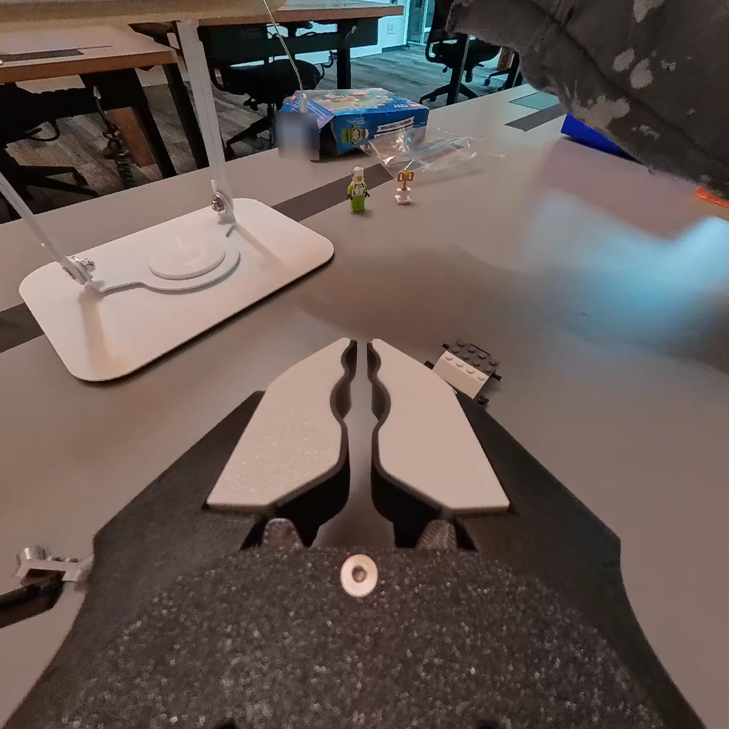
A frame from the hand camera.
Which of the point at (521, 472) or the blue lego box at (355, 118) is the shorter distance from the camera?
The point at (521, 472)

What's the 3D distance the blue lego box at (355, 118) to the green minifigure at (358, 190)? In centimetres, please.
Roughly 17.2cm

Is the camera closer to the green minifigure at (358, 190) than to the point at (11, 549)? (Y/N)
N

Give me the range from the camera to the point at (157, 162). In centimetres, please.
Roughly 151.7cm

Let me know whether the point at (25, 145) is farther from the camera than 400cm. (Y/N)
N

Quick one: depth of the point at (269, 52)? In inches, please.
Roughly 54.0in

